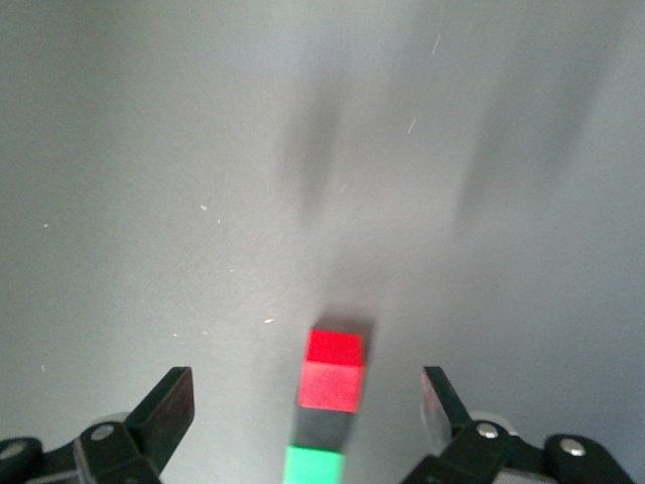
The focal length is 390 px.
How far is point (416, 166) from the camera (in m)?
0.24
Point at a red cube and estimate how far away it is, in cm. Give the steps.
Position in the image: (333, 367)
Edge pixels: (327, 410), (337, 333)
Span in the image = sqrt((337 - 327)^2 + (410 - 333)^2) = 78 px
Physical span ≈ 4.9 cm
Depth = focal length * physical span / span in the image = 390 * 4.9 / 78 = 24.5 cm
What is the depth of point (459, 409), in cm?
11.7
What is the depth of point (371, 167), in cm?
23.8
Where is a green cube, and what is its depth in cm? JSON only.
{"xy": [307, 466], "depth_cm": 27.6}
